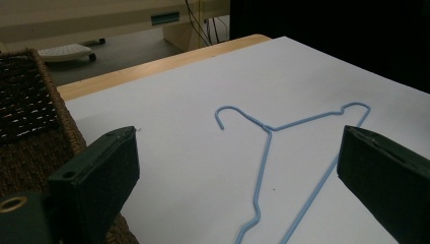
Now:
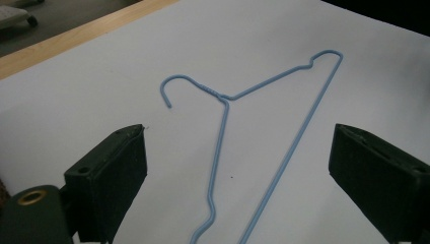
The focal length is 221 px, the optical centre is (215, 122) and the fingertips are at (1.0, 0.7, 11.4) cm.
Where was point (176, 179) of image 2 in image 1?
[227, 184]
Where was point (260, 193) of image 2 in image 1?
[298, 205]
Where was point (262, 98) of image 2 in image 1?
[300, 132]
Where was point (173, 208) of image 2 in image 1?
[224, 206]
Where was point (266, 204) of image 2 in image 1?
[304, 215]
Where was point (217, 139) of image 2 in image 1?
[261, 158]
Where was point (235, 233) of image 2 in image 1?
[277, 234]
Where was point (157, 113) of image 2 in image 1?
[212, 132]
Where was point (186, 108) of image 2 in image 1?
[236, 131]
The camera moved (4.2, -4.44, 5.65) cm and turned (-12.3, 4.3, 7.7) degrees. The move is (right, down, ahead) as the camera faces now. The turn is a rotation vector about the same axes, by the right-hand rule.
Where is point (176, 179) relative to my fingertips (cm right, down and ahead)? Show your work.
Same point in image 1: (227, 184)
Lens distortion: small
Corrected for the turn = (227, 184) rotated by (12.3, -4.3, -7.7) degrees = (215, 134)
Shift in y = 134 − 179 = -45 px
Pixels from centre = 134 − 122 = 12 px
Depth = (focal length × move down − pixels from centre × move ahead) / shift = (221 × (-4.44) − 12 × 5.65) / (-45) = (-981.24 − 67.8) / (-45) = -1049.04 / (-45) = 23.3 cm
Right of the camera = (x − centre x) × depth / focal length = (176 − 215) × 23.3 / 221 = -4.1 cm
Down from the camera = (y − centre y) × depth / focal length = (179 − 122) × 23.3 / 221 = 6.0 cm
Offset = (right, down, depth) − fingertips = (-4.1, 6.0, 23.3) − (1.0, 0.7, 11.4) = (-5.1, 5.3, 11.9) cm
If I closed now, would that point be between the fingertips? no
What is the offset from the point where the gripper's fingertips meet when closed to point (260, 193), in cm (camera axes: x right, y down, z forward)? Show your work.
Same point in image 1: (298, 205)
Lens distortion: small
Corrected for the turn = (298, 205) rotated by (12.3, -4.3, -7.7) degrees = (283, 143)
Shift in y = 143 − 193 = -50 px
Pixels from centre = 143 − 122 = 21 px
Depth = (focal length × move down − pixels from centre × move ahead) / shift = (221 × (-4.44) − 21 × 5.65) / (-50) = (-981.24 − 118.65) / (-50) = -1099.89 / (-50) = 22.0 cm
Right of the camera = (x − centre x) × depth / focal length = (260 − 215) × 22.0 / 221 = 4.5 cm
Down from the camera = (y − centre y) × depth / focal length = (193 − 122) × 22.0 / 221 = 7.1 cm
Offset = (right, down, depth) − fingertips = (4.5, 7.1, 22.0) − (1.0, 0.7, 11.4) = (3.5, 6.4, 10.6) cm
If I closed now, would that point be between the fingertips? no
